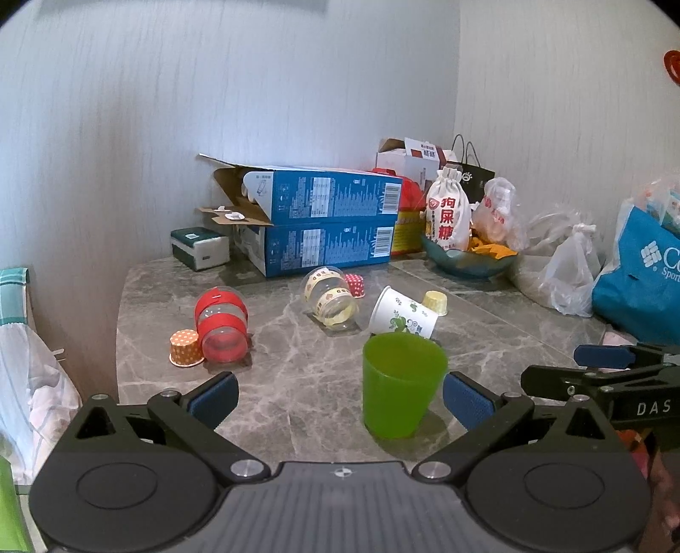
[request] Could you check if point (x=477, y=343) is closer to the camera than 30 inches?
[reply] Yep.
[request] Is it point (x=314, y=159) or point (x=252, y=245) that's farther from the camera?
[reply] Point (x=314, y=159).
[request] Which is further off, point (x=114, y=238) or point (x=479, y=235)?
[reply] Point (x=479, y=235).
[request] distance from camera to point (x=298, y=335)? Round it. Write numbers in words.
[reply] Seventeen inches.
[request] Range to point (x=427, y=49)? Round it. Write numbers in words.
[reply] Thirty-three inches.
